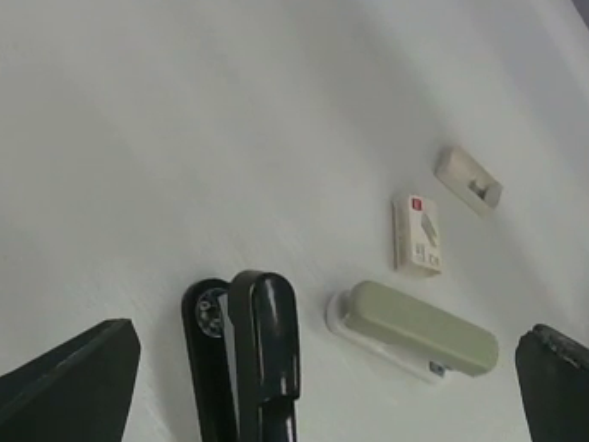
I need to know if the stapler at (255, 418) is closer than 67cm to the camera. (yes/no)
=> yes
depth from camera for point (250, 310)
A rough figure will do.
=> ~32cm
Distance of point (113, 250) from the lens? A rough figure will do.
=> ~36cm
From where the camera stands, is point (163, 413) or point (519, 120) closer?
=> point (163, 413)
